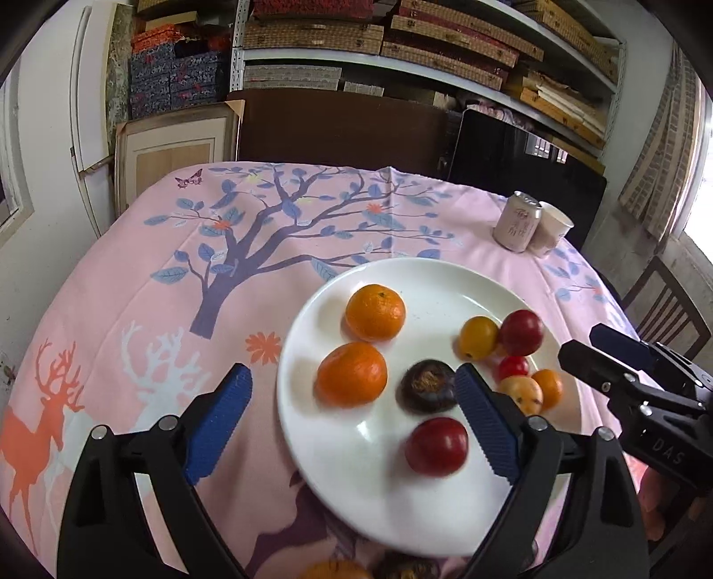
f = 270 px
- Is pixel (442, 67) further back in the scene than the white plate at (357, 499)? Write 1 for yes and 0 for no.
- 1
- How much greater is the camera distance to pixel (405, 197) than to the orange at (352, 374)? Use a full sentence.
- From the camera, pixel (405, 197) is more distant than the orange at (352, 374) by 30.0cm.
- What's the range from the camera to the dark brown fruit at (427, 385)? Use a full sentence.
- The dark brown fruit at (427, 385) lies at roughly 17.6cm from the camera.
